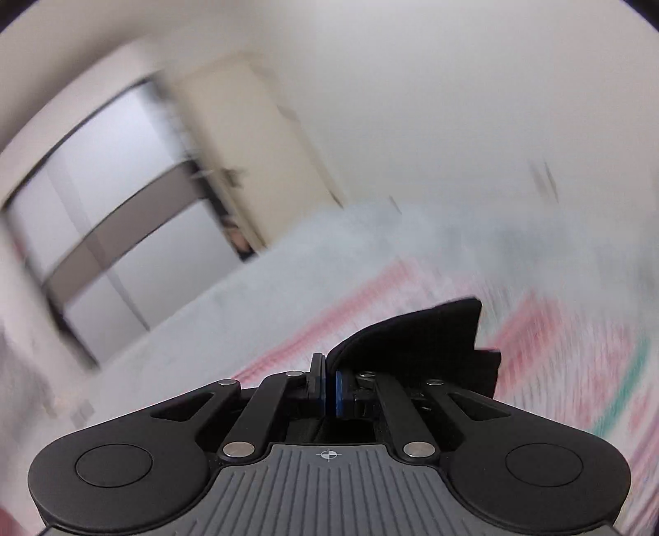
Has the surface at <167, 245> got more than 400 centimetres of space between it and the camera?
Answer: no
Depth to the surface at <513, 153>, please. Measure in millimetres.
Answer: 955
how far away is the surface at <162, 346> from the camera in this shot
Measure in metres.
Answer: 0.840
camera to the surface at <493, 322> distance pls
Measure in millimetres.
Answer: 312
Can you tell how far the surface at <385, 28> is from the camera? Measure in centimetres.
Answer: 102.4
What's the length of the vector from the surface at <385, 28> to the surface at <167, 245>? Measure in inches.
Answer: 69.8
